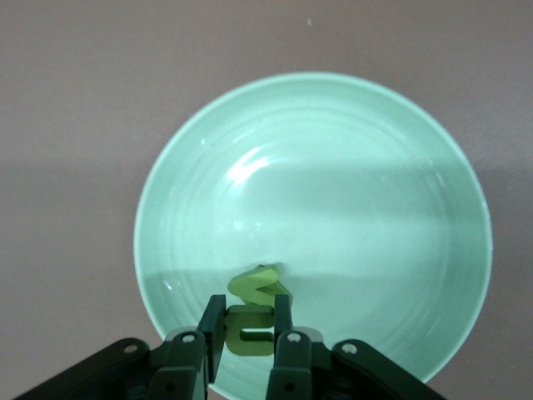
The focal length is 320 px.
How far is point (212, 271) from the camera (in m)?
0.207
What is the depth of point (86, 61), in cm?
20.5
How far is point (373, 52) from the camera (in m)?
0.192
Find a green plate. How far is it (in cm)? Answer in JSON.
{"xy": [319, 174], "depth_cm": 19.7}
